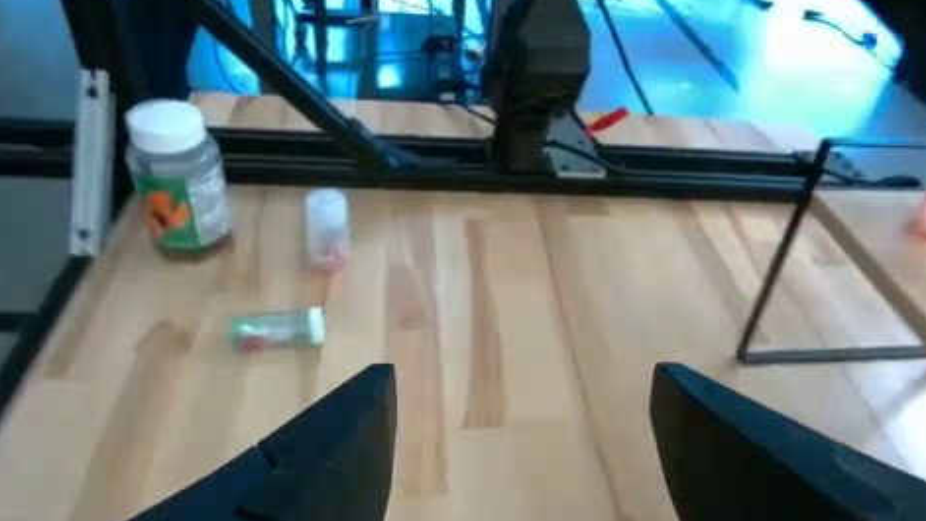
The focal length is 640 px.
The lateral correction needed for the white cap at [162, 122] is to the left.
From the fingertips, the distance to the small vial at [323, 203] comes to four hundred ten millimetres.
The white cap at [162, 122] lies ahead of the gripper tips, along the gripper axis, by three hundred sixty-seven millimetres.
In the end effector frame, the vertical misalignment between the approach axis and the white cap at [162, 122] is five millimetres up.
